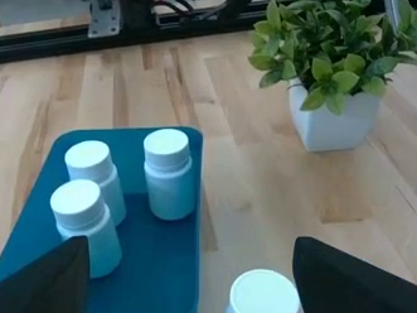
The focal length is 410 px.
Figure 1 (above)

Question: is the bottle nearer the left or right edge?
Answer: Left

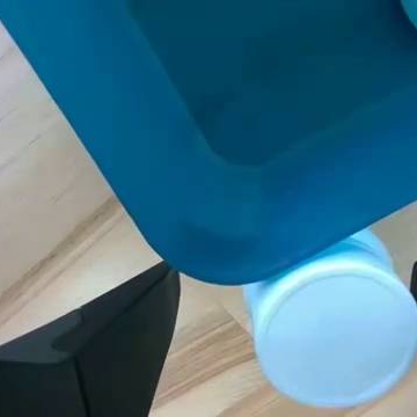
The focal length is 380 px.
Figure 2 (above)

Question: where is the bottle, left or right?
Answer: Right

